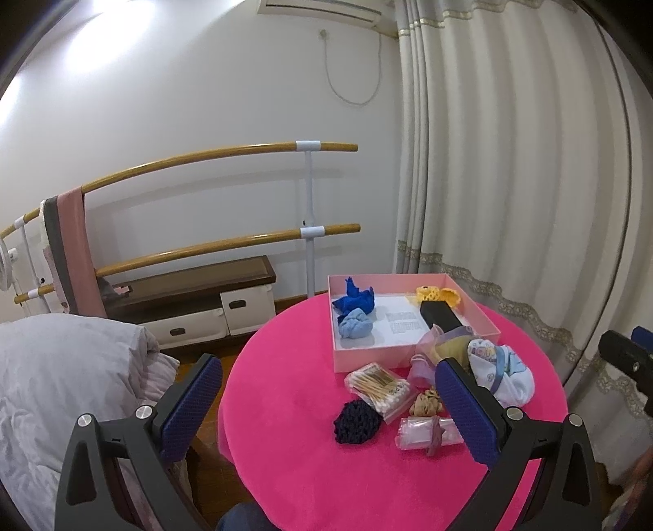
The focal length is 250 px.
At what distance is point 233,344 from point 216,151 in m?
1.166

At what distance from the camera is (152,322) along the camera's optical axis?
4.140ft

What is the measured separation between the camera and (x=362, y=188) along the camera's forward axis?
1830 millimetres

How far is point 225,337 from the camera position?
1.522 meters

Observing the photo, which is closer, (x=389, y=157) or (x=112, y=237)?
(x=112, y=237)

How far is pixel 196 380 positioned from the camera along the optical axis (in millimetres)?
88

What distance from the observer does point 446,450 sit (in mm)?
270

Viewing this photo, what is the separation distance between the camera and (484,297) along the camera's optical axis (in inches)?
51.96

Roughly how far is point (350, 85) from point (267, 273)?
1.425 meters

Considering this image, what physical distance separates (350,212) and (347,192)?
163 millimetres

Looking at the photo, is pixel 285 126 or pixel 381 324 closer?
pixel 381 324

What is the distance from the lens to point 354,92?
1.443m

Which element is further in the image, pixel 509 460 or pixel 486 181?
pixel 486 181

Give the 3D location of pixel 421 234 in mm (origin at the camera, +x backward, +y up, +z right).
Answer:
(-1652, 344, 625)

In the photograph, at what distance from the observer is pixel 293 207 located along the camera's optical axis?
1.692m

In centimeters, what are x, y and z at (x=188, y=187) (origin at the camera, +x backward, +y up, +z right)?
(-135.5, 60.6, -87.7)

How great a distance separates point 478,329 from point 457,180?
1147mm

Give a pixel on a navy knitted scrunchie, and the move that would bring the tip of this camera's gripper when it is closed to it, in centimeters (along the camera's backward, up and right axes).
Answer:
(357,420), offset (-19.5, -15.5, 3.9)
